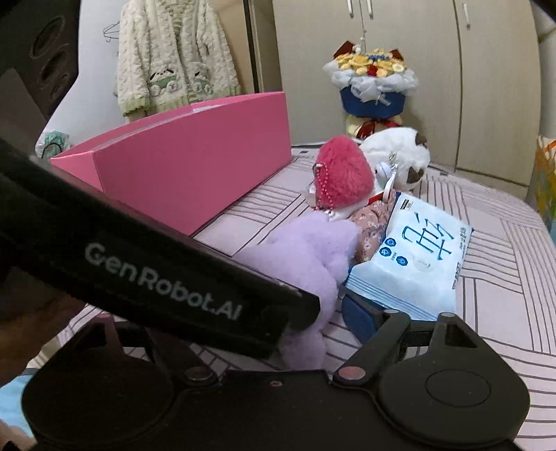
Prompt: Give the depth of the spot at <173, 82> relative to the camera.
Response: 85.3 cm

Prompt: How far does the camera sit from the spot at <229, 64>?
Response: 96.7 cm

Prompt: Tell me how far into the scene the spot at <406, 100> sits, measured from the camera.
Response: 73.6 cm

